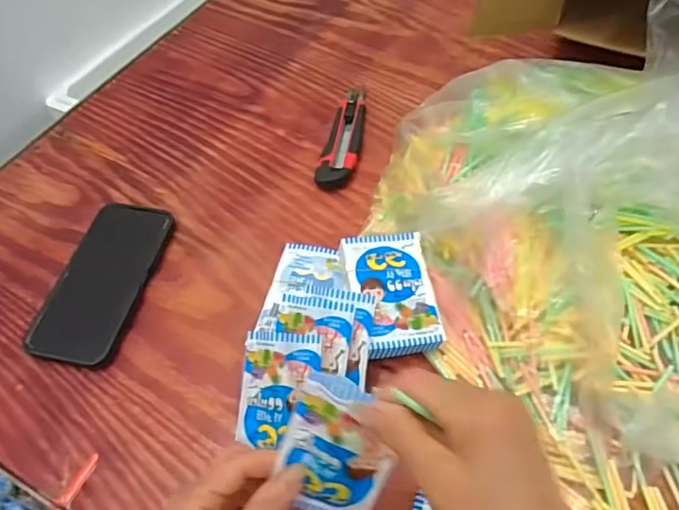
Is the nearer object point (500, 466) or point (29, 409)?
point (500, 466)

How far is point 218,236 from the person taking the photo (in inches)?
20.78

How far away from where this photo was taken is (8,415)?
1.418ft

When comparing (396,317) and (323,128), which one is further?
(323,128)

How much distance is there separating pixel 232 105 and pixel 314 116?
4.11 inches

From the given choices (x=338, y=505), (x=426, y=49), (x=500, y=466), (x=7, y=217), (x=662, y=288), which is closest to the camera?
(x=500, y=466)

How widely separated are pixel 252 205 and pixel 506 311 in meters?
0.275

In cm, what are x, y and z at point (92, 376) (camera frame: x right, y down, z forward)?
(-20.9, 10.3, 44.6)

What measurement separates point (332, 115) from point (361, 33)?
16.5cm

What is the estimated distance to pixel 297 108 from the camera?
639 mm

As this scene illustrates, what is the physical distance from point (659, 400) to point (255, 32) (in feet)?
2.124

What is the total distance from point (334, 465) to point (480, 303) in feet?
0.662

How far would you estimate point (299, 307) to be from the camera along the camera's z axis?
43.0cm

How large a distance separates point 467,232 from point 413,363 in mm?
119

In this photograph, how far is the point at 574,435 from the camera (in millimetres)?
390

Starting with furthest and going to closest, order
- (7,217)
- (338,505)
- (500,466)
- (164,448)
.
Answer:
(7,217), (164,448), (338,505), (500,466)

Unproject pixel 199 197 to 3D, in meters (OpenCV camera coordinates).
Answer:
(-0.149, -0.061, 0.561)

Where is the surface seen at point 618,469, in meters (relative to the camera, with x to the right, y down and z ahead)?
(0.204, 0.157, 0.386)

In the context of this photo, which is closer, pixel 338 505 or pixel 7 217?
pixel 338 505

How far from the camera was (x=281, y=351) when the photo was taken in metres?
0.413

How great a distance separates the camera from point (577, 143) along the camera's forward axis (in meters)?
0.394

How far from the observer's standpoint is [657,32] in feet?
1.280

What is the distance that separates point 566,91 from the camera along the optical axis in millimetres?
510
